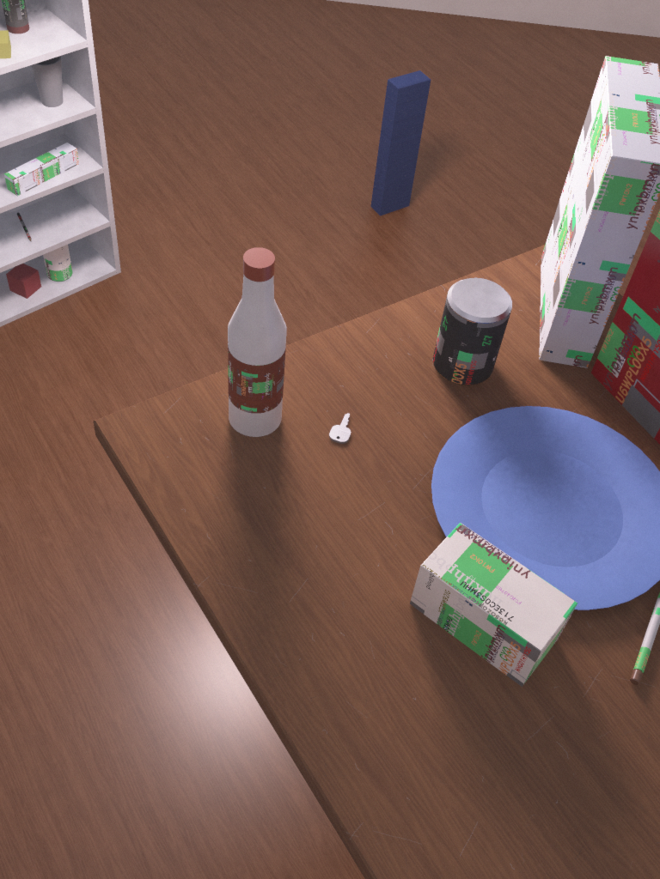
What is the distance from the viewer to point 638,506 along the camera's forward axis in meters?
1.025

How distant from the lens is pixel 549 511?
3.341ft

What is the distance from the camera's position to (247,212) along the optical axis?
2.774m

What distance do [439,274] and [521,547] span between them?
177.9cm

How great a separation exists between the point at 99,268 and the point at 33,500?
0.760m

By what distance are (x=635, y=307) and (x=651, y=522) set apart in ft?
0.782

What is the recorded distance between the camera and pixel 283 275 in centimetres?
261.2

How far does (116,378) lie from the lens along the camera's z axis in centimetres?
232.3

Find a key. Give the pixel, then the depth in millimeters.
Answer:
(340,431), 1067 millimeters

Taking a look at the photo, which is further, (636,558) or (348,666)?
(636,558)

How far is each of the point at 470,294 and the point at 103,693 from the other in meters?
1.150

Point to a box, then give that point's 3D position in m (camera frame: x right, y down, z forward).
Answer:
(491, 603), at (0.146, 0.149, 0.862)

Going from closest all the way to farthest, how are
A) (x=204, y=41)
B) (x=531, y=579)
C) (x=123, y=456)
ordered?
(x=531, y=579) → (x=123, y=456) → (x=204, y=41)

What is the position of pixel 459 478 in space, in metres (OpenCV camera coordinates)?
(0.140, 0.042, 1.028)

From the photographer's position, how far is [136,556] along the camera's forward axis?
2010 mm

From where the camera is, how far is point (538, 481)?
3.420 ft

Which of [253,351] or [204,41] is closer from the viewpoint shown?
[253,351]

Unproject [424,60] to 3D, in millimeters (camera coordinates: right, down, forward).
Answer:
(340, -1359, 3401)

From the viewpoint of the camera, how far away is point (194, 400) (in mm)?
1084
